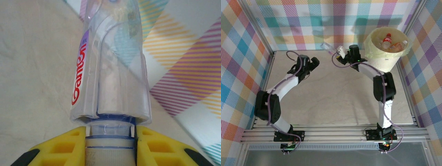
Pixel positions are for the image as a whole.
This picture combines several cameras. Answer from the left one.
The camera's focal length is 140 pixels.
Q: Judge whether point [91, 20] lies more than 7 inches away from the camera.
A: Nope
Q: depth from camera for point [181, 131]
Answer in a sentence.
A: It's 12.3 inches away.
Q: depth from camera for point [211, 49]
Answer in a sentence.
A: It's 9.0 inches away.
